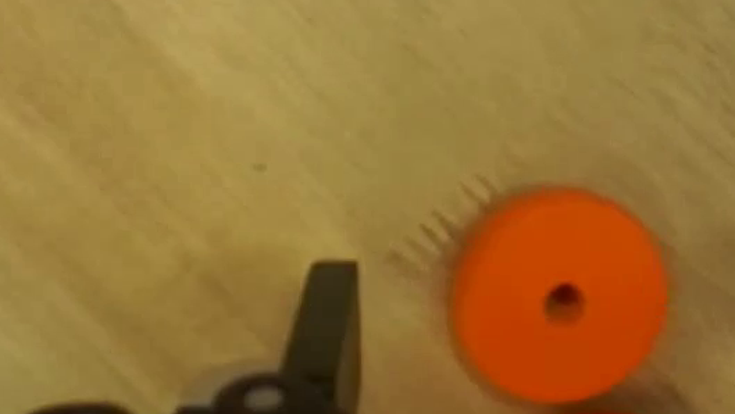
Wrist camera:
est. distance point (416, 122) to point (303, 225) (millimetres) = 25
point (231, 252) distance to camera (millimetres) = 171
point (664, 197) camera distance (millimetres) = 178
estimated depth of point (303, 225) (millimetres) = 172
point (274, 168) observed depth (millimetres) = 169
